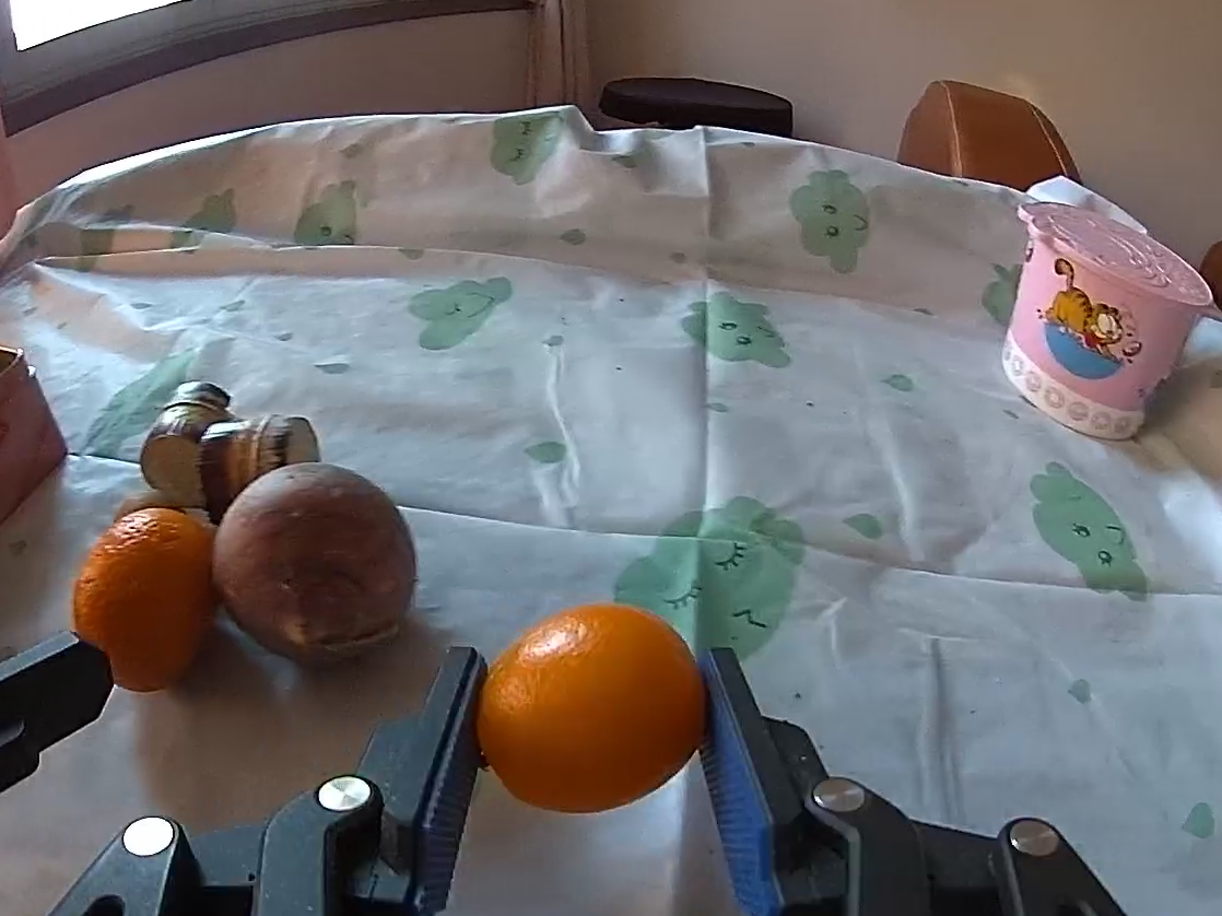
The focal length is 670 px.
Operator: If the pink cartoon cup and the round orange near <591, 708> swapped places, would the pink cartoon cup end up farther left in the picture?
A: yes
B: no
Robot: A
Operator: To swap the places of the round brown fruit near <313, 551> and the pink cartoon cup, which way in the image must the round brown fruit near <313, 551> move, right or left?
A: left
B: right
Robot: B
Operator: To carry the round brown fruit near <313, 551> over to the round orange near <591, 708>, should the arm head toward the left side of the frame?
A: no
B: yes
Robot: A
Operator: If the true camera distance of the pink cartoon cup were mistakenly recorded as the distance of the round orange near <591, 708>, would the recorded value for the round orange near <591, 708> be too high or too low?
A: too low
B: too high
Robot: B
